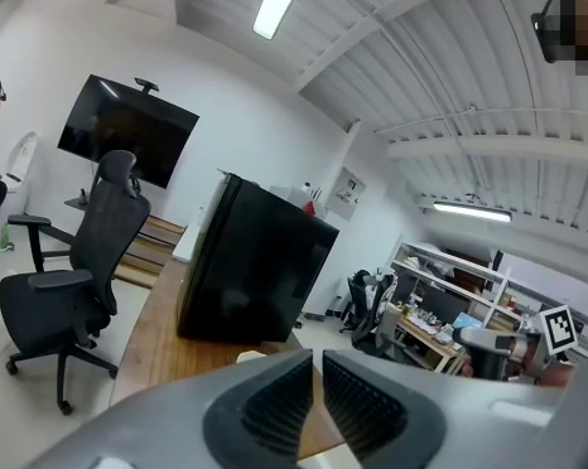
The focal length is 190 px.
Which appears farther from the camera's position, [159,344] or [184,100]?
[184,100]

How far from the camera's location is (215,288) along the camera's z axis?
0.48m

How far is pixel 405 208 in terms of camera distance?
10.691 ft

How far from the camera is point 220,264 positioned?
0.47 m

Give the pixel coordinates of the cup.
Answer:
(251, 357)

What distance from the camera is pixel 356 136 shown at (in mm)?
2316

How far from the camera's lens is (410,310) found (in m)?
2.02

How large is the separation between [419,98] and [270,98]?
1.58 meters

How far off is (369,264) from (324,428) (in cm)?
284.5

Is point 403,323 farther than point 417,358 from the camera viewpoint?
No

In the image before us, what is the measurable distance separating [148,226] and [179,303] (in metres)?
1.60

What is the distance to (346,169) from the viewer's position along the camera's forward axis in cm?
233.6

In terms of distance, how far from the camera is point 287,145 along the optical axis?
218.7cm

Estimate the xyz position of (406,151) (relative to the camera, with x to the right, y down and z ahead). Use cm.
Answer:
(145.5, -113.7, 220.7)

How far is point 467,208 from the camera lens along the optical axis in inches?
77.41

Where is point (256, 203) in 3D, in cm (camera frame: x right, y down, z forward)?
(-9.3, -7.8, 47.9)

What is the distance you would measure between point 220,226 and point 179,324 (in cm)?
30.9

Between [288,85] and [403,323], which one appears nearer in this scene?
[403,323]
